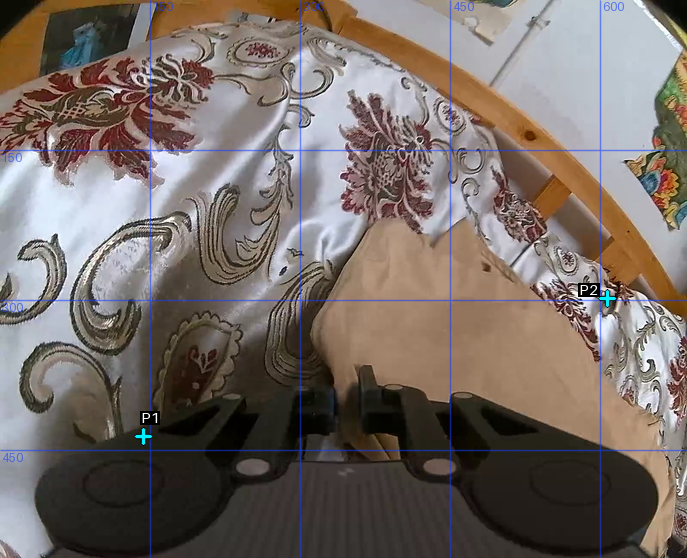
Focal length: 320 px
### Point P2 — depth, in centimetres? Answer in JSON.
{"estimate_cm": 43.3}

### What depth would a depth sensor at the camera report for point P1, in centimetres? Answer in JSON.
{"estimate_cm": 6.3}

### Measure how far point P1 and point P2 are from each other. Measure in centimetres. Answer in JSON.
{"estimate_cm": 63.5}

